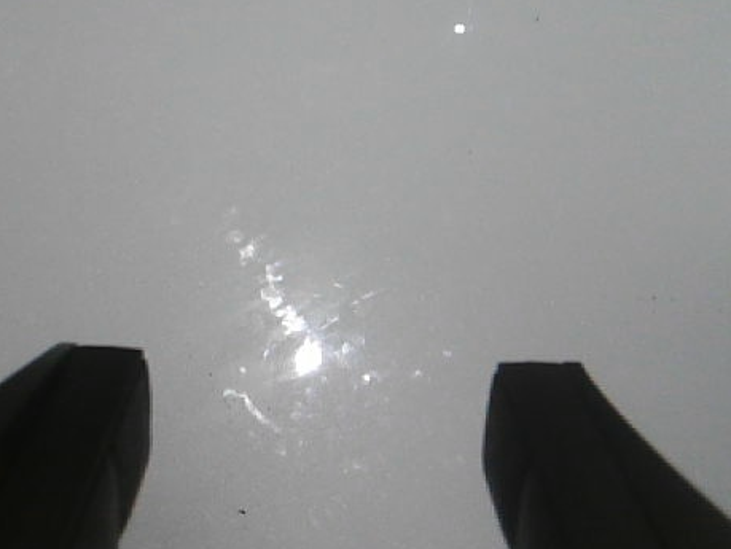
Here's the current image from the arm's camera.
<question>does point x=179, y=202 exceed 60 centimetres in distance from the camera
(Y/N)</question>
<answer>N</answer>
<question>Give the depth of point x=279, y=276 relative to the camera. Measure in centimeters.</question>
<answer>43.1 centimetres</answer>
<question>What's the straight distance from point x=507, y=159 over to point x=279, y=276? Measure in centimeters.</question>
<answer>16.1 centimetres</answer>
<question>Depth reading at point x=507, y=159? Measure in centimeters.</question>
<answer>48.3 centimetres</answer>
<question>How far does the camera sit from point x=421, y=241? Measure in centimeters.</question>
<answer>44.6 centimetres</answer>
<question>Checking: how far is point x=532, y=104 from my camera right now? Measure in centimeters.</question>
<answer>51.3 centimetres</answer>
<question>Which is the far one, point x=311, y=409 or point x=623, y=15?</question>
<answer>Point x=623, y=15</answer>
